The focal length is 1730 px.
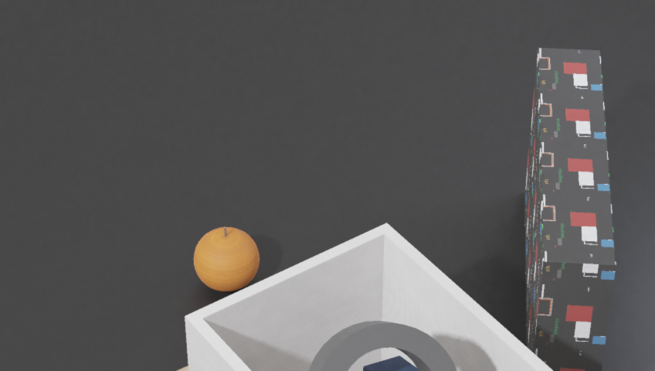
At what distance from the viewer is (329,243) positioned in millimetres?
1704

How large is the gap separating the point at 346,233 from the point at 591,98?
28.7 centimetres

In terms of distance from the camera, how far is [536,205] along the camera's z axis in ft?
5.07

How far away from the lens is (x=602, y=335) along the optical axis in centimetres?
146.1

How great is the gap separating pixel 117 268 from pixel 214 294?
10.3 cm

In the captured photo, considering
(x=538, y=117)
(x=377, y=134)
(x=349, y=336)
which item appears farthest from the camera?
(x=377, y=134)

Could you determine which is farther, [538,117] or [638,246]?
[638,246]

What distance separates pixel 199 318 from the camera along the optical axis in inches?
54.08

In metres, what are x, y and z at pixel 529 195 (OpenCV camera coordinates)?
(0.195, 0.009, 1.669)

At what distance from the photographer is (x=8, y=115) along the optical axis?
1.87 metres

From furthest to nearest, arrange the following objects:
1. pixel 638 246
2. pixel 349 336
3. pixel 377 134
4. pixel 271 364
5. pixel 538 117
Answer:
pixel 377 134, pixel 638 246, pixel 538 117, pixel 271 364, pixel 349 336

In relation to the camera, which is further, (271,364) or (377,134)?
(377,134)

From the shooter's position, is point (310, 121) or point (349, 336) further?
point (310, 121)

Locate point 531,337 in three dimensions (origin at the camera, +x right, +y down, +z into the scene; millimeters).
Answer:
(180, 134, 1528)

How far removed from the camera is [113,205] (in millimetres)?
1750

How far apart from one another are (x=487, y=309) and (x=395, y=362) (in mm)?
279

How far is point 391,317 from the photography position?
149.9 cm

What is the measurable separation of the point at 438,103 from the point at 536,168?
328 millimetres

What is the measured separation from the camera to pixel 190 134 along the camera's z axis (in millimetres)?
1843

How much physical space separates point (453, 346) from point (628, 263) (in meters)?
0.32

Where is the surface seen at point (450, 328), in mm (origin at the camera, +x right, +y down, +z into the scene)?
(101, 117, 1418)

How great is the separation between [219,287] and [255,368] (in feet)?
0.63

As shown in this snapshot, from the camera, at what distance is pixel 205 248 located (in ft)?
5.32
